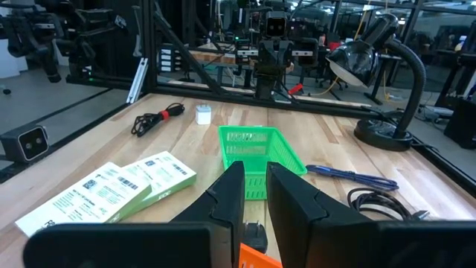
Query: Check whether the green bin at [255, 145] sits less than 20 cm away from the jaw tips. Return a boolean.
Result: false
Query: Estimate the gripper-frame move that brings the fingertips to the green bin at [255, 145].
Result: 2.4 cm right, 12.9 cm down, 32.5 cm forward
